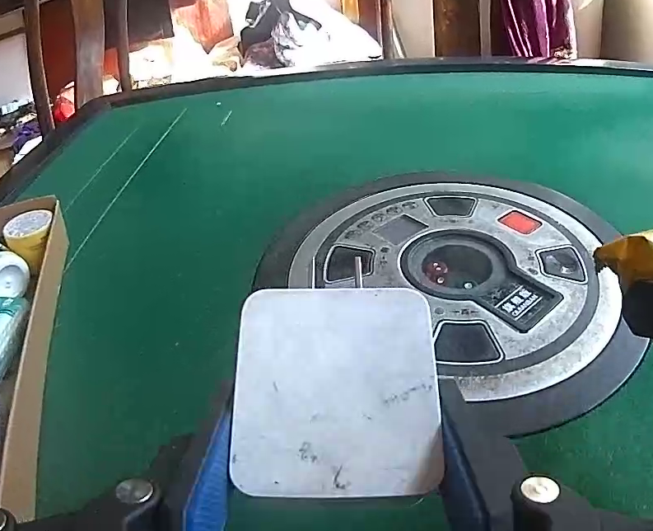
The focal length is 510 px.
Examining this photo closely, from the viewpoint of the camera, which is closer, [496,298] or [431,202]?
[496,298]

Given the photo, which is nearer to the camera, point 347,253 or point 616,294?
point 616,294

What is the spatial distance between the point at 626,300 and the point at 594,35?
6.404ft

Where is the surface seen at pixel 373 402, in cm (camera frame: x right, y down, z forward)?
(1.0, 2.9, 10.3)

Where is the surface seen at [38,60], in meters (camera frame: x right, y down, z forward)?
(-0.561, -0.395, 0.811)

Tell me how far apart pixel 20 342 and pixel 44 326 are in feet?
0.077

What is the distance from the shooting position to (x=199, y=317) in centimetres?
27.1

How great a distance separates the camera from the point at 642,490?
0.514 ft

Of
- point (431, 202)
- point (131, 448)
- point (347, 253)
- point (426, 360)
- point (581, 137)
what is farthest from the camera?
point (581, 137)

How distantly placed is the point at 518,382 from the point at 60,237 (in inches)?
11.99

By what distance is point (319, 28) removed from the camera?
1687 mm

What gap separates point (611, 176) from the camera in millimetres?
350

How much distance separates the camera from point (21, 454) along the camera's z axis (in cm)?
17.8

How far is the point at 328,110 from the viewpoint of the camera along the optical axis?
0.507 m

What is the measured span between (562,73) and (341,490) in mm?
624

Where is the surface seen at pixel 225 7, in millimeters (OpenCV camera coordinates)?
(-447, -1127, 1985)

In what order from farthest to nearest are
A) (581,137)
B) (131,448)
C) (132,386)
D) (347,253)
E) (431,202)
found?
(581,137)
(431,202)
(347,253)
(132,386)
(131,448)

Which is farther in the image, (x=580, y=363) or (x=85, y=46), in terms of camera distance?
(x=85, y=46)

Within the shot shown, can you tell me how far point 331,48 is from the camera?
5.651ft

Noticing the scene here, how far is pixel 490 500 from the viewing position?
0.248ft

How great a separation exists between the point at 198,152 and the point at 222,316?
23.6 cm

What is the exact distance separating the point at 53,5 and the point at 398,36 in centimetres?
163.2

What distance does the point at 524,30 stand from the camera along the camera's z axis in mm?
1061
